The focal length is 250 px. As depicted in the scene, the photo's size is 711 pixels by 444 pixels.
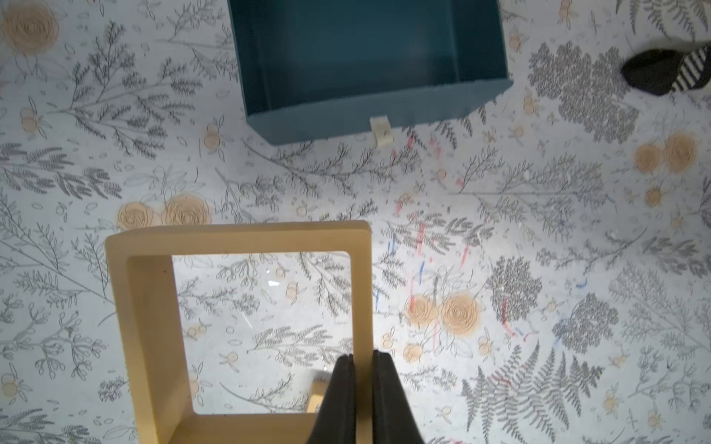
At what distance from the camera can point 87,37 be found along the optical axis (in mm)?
203

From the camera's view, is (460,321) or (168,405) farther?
(460,321)

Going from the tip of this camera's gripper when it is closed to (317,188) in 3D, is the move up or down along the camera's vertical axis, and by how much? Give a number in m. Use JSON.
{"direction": "up", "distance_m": 0.080}

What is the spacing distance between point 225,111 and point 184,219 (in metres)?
0.09

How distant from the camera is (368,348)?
86 millimetres

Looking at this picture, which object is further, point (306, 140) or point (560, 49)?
point (560, 49)

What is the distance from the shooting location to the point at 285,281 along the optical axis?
0.22 meters

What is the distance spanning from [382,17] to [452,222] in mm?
187

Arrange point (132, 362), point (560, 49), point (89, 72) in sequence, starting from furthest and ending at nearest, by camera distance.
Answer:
point (560, 49) → point (89, 72) → point (132, 362)

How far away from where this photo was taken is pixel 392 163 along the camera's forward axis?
0.756ft

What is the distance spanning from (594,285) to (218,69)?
40.9cm

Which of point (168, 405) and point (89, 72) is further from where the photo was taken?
point (89, 72)

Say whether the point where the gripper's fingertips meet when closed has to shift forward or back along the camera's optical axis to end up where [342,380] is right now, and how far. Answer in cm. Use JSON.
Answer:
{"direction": "back", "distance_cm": 1.9}

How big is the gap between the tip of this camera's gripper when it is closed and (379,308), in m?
0.14

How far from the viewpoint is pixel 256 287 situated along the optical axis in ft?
0.73

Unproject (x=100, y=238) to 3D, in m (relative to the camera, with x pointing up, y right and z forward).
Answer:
(-0.012, -0.217, 0.208)

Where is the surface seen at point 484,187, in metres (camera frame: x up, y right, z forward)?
(0.032, 0.120, 0.240)

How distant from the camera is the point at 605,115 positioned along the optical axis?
250 millimetres

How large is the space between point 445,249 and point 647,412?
28.6cm

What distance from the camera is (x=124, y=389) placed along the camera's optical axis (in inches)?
8.41

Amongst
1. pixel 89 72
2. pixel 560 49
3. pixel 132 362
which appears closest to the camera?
pixel 132 362

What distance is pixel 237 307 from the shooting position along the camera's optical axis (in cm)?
22.1

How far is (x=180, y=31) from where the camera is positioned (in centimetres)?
21.0

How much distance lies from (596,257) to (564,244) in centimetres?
3.8

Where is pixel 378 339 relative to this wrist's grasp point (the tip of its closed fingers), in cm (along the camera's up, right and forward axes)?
(-5.2, 1.8, 13.8)

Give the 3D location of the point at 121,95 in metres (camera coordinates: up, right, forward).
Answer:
(0.099, -0.198, 0.207)

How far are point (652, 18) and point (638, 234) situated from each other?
8.13 inches
